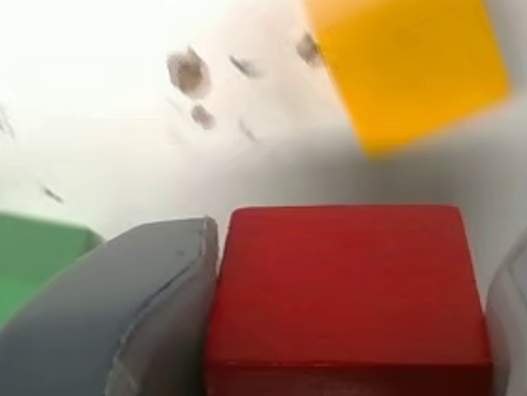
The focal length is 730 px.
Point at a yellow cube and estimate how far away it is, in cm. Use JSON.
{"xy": [402, 27], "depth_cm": 17.9}
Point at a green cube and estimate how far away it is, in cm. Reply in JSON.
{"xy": [10, 256], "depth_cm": 24.2}
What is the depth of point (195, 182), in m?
0.250
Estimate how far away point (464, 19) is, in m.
0.177
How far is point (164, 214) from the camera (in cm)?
25.7
